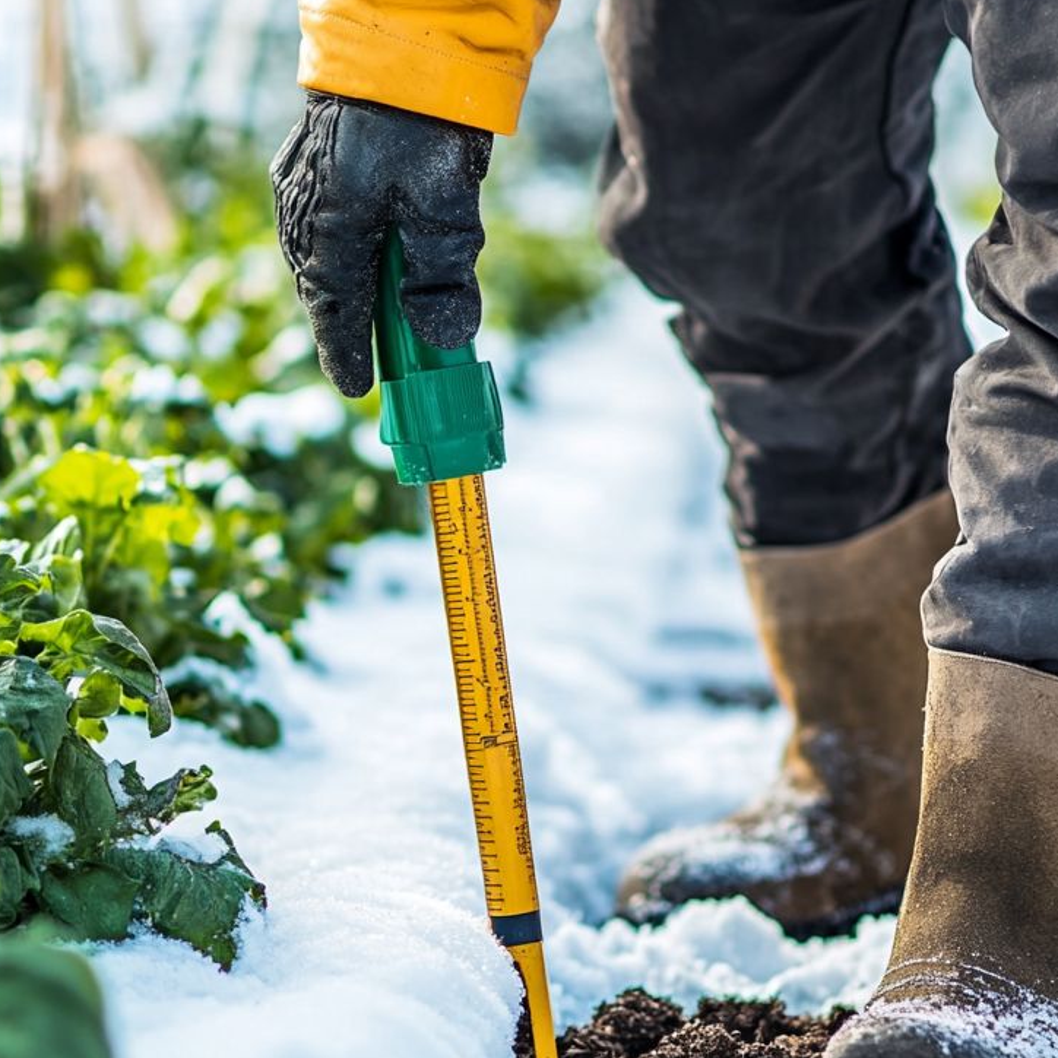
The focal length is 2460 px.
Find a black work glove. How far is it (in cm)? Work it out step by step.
Pixel: (358, 214)
Opposite edges: (370, 387), (373, 105)
Apparent size = √((373 − 370)² + (387 − 105)²) = 282 px
True size ≈ 14.2 cm
Distance from the camera = focal length × true size / apparent size = 2460 × 14.2 / 282 = 123.9 cm
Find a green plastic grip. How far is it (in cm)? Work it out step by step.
Pixel: (431, 395)
Opposite edges: (386, 241), (463, 475)
Apparent size = √((463 − 386)² + (475 − 241)²) = 246 px
True size ≈ 12.6 cm
Distance from the camera = focal length × true size / apparent size = 2460 × 12.6 / 246 = 126.0 cm
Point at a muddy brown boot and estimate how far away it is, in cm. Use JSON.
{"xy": [1016, 908], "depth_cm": 124.4}
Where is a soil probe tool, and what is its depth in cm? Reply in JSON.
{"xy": [456, 462], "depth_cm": 126.4}
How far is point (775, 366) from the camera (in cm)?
163.7
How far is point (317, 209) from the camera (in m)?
1.243
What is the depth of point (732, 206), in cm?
155.4
